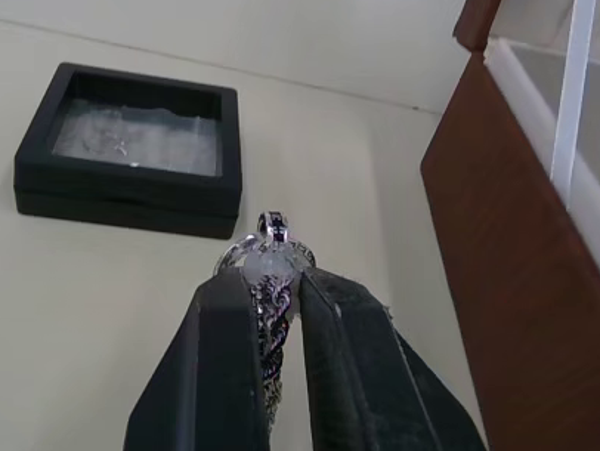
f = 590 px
Suppose a robot drags the small square black display case located at (61, 187) a little to the left. Relative to the image, is that away from the centre or toward the centre?
away from the centre

If you read the photo like a line of Hebrew text, does the small square black display case located at (61, 187) come after or before the middle?
after

